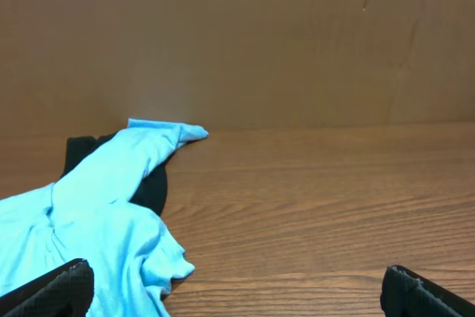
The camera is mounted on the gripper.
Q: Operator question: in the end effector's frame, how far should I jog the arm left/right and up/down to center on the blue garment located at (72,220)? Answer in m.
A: Aligning the claw with the blue garment located at (72,220) in the end effector's frame takes 0.182 m left and 0.121 m down.
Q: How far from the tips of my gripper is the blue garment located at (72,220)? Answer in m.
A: approx 0.295 m
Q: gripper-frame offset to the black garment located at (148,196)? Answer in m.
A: In the end effector's own frame, reaching the black garment located at (148,196) takes a move of 0.120 m left, 0.136 m down and 0.272 m forward.
